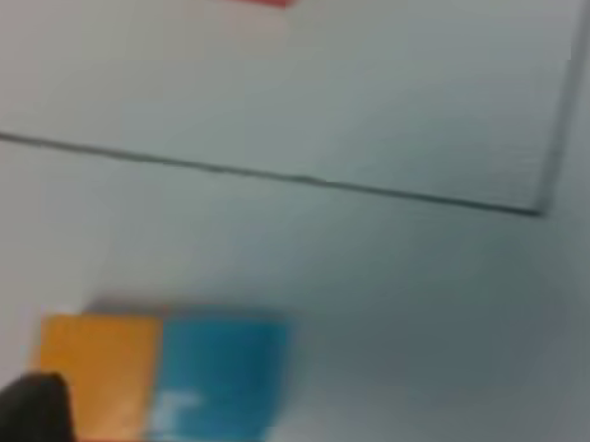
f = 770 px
The gripper tips — how far from the L-group? Tell me briefly.
The distance from the fingertips to the L-group is 14.8 cm.
